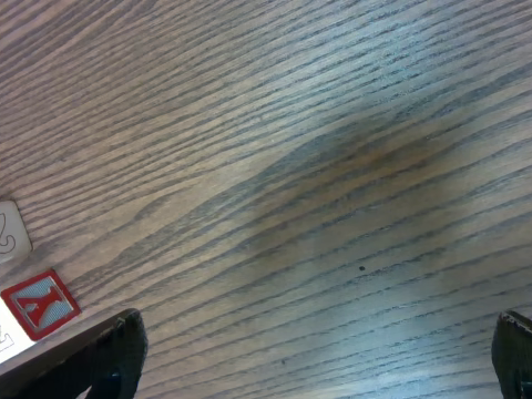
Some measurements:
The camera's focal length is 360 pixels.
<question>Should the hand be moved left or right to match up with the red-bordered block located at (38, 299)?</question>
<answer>Left, as far as I can tell.</answer>
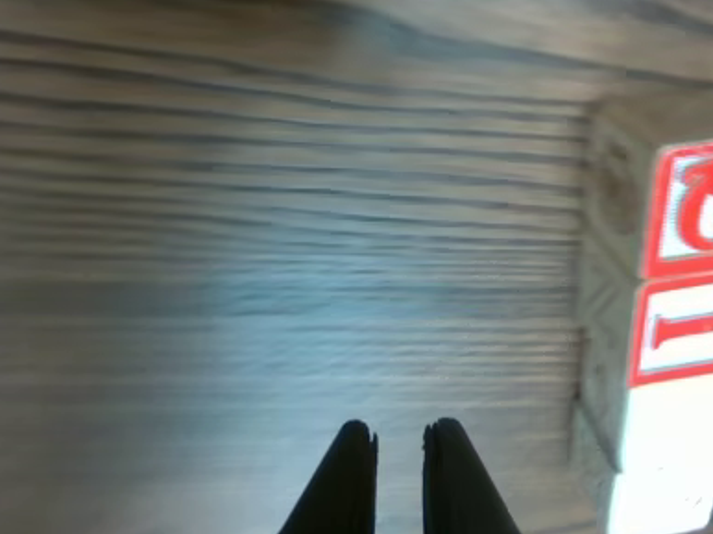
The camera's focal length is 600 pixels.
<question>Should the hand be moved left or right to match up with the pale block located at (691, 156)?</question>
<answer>Right, as far as I can tell.</answer>
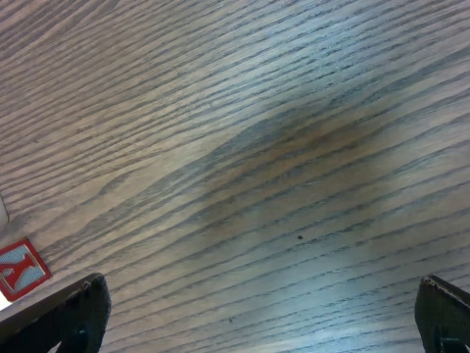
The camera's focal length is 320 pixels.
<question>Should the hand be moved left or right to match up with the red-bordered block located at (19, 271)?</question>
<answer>Left, as far as I can tell.</answer>
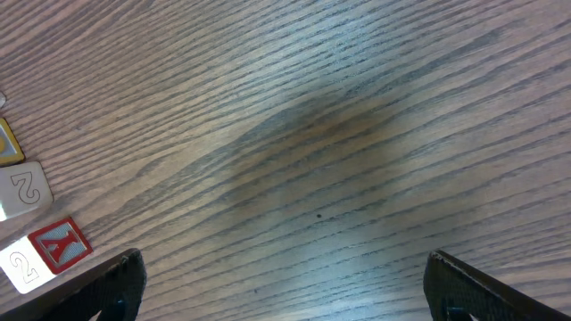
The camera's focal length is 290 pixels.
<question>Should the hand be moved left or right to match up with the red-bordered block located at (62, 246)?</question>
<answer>Left, as far as I can tell.</answer>
